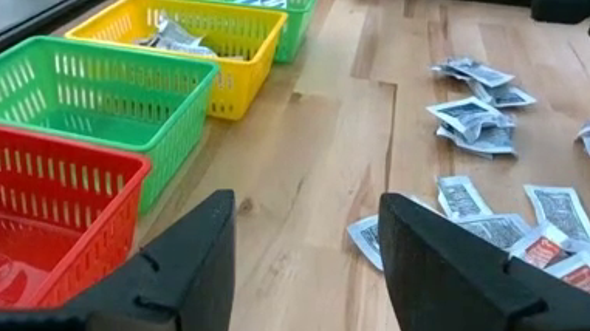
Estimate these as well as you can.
> how far left or right do the fingers have to go to be in line with the yellow basket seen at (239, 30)
Answer in millimetres. A rough figure will do.
left 37mm
> Along the approach axis only, how far from the fingertips to the yellow basket (millimetres)? A rough figure will do.
approx. 372mm
